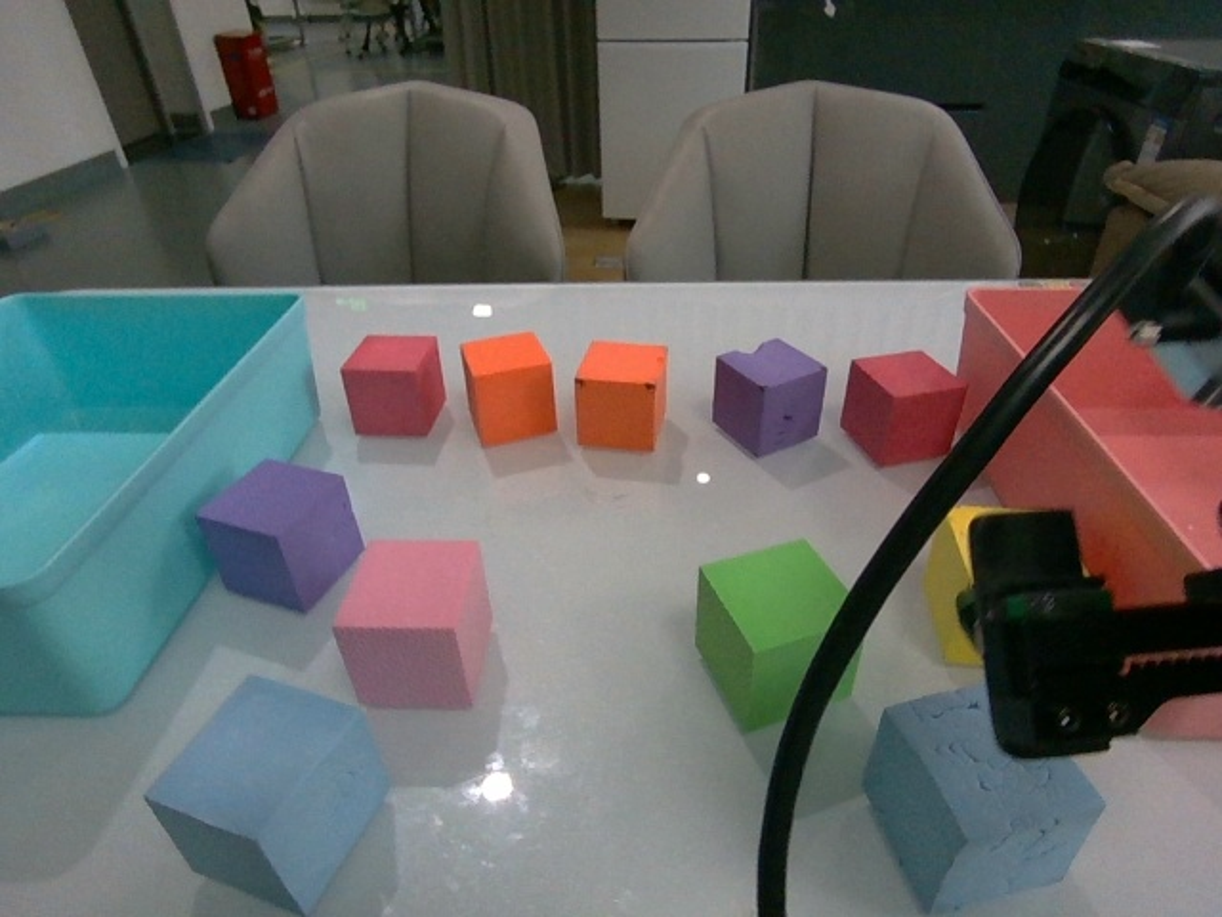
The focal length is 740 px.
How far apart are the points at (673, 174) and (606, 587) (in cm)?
67.1
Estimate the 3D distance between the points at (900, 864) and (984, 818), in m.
0.055
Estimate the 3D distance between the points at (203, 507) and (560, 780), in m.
0.252
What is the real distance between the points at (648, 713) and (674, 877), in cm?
8.8
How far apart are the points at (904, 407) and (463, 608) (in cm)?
33.3
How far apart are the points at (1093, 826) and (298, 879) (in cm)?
30.9
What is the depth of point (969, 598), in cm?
18.5
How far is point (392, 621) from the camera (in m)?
0.355
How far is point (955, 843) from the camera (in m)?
0.272
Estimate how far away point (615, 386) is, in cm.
54.5
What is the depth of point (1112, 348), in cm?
18.6
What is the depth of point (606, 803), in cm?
34.7
